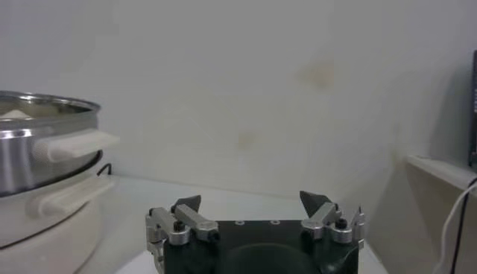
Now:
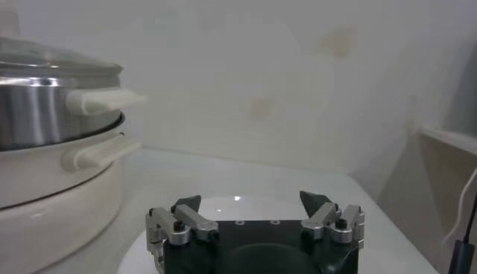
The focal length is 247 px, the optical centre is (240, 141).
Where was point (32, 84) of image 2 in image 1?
[4, 137]
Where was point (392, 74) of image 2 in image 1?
[374, 105]
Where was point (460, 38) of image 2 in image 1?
[437, 71]
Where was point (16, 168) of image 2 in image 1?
out of view
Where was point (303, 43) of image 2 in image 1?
[286, 76]
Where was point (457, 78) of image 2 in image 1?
[438, 108]
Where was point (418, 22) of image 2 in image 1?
[396, 56]
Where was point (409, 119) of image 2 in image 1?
[394, 148]
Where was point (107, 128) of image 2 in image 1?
[82, 169]
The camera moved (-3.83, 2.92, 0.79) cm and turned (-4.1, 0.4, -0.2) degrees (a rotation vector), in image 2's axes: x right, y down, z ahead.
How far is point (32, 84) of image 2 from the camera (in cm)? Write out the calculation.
Same point in image 1: (4, 137)
Lens distortion: small
Without the rotation = (4, 137) rotated by (4.1, -0.4, 0.2) degrees = (0, 118)
Parallax in y = 118 - 84 = 34 px
Pixels from centre = 118 - 141 = -23 px
Depth = (focal length · move down - pixels from centre · move ahead) / parallax = (247 · 2.92 - (-23) · 0.79) / 34 = (721.24 - (-18.17)) / 34 = 739.41 / 34 = 21.7 cm
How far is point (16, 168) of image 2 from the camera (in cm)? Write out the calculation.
Same point in image 1: out of view, so can't triangulate
Estimated depth ≈ 21.7 cm
